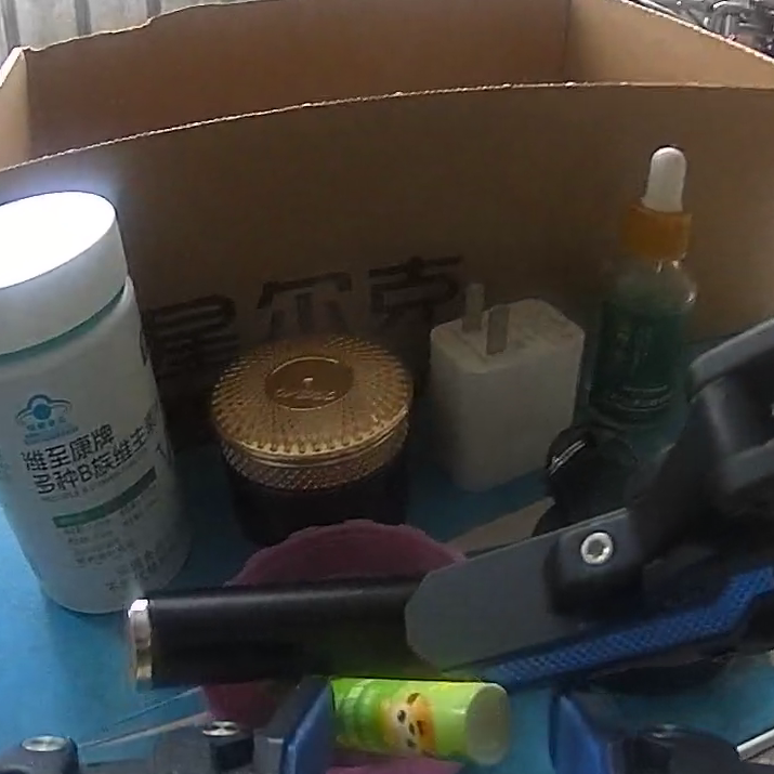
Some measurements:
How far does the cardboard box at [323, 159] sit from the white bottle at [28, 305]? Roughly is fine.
10 centimetres.
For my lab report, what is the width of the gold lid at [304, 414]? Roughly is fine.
5 centimetres.
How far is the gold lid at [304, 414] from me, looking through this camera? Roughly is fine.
21 centimetres.
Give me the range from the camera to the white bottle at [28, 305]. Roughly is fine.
15 centimetres.
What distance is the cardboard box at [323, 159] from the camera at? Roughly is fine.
21 centimetres.
